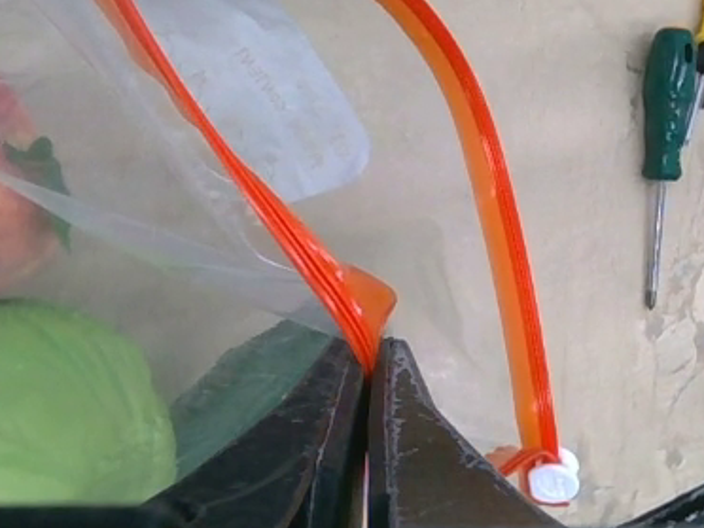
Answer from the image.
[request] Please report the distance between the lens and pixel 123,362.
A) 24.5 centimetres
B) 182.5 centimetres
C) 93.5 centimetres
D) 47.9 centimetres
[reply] A)
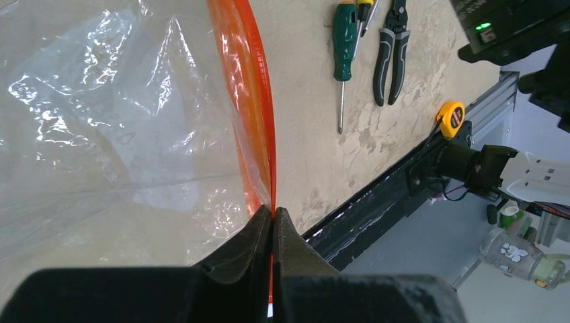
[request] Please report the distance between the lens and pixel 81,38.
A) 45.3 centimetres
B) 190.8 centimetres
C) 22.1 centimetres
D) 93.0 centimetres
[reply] C)
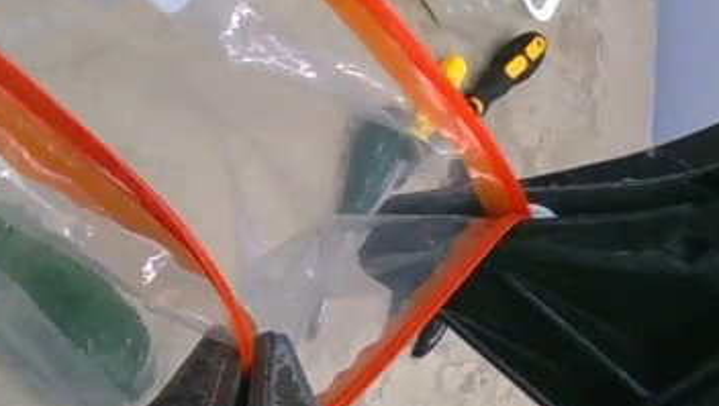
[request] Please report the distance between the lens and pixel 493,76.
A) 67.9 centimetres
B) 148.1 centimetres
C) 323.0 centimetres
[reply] A)
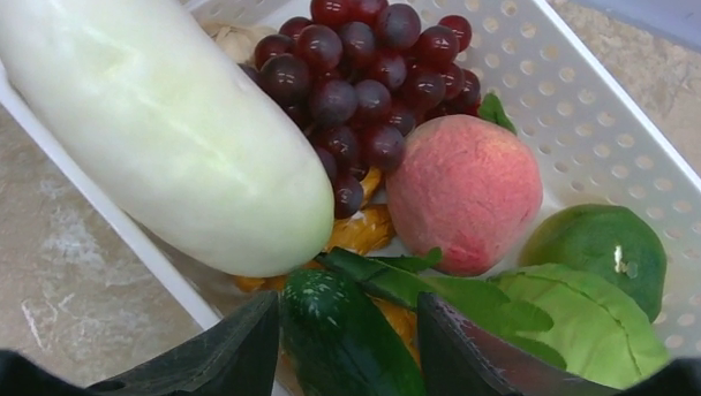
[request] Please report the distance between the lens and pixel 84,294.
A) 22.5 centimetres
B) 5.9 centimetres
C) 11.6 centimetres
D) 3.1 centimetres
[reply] A)
